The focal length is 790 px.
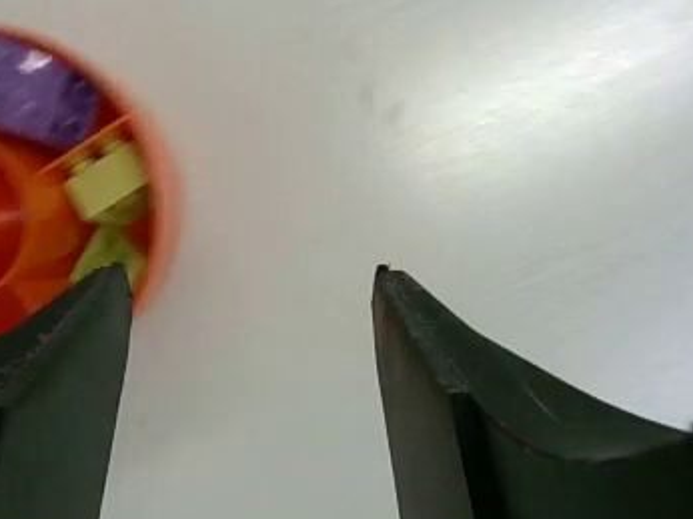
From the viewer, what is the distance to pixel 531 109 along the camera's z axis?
0.397 meters

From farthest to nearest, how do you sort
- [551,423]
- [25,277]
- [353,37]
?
1. [353,37]
2. [25,277]
3. [551,423]

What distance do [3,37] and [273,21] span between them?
0.468ft

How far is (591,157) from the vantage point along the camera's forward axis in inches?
15.79

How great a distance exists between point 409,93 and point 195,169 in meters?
0.114

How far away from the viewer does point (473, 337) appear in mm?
109

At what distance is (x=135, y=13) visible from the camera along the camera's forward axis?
380 millimetres

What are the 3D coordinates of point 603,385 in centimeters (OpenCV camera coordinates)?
(12.9, 6.3, 41.3)

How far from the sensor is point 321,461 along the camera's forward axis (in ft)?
1.340

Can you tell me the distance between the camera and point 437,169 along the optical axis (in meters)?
0.397

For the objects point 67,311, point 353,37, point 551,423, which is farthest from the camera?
point 353,37

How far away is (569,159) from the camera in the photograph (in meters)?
0.401

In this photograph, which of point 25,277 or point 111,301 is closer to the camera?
point 111,301

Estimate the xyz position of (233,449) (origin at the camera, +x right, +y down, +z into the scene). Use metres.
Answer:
(-0.058, 0.096, 0.405)

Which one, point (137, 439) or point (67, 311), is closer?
point (67, 311)

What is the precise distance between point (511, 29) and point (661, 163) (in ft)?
0.332

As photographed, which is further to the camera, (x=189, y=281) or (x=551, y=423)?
(x=189, y=281)

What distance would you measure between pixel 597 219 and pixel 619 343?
64mm

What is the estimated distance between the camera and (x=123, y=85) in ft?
1.256

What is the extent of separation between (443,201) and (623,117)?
100 millimetres

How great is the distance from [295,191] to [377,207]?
4.2cm

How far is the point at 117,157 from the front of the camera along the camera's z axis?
31.5 centimetres

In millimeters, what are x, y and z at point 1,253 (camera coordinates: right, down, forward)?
(-160, -3, 352)
